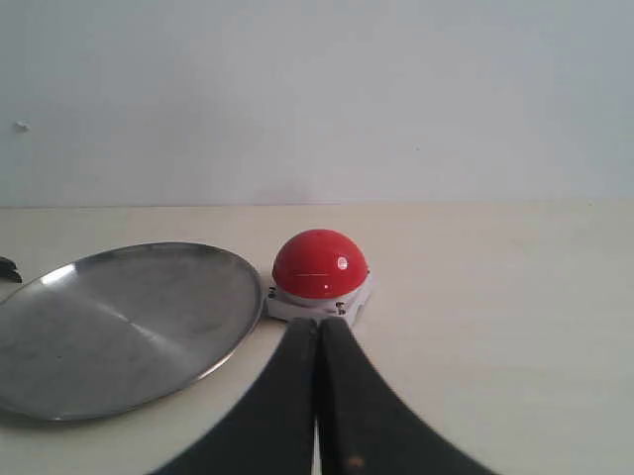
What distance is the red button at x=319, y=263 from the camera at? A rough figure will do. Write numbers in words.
Four hundred fifty-one millimetres.
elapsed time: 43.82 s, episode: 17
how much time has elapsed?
43.82 s
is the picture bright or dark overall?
it's bright, with soft, even light.
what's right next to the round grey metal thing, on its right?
a red dome on a white base
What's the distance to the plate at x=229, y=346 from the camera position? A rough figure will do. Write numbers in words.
Four hundred thirty-four millimetres.
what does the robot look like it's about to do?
maybe press the red button
